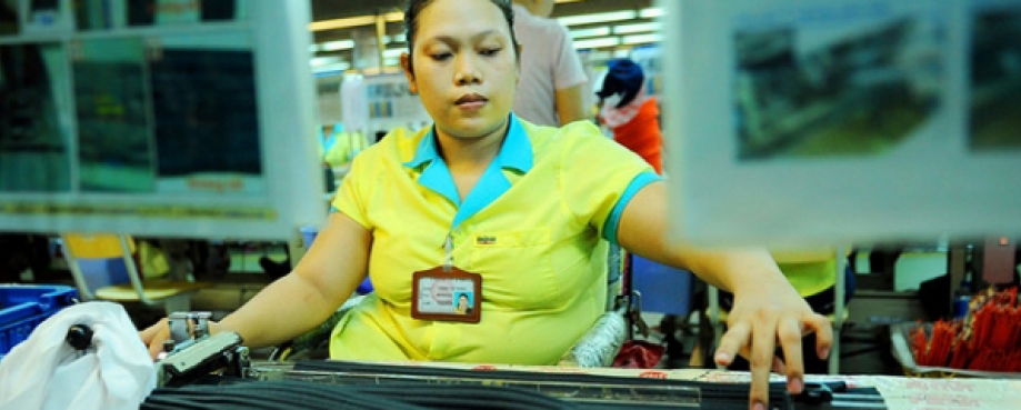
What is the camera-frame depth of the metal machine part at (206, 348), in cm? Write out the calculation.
Edge pixels: (155, 362), (250, 362)
Physical size across the view ≈ 10.1 cm
Size in the image = 250 - 155 = 95 px
Focal length ≈ 740 px
Depth = focal length * physical size / size in the image = 740 * 10.1 / 95 = 78.7 cm
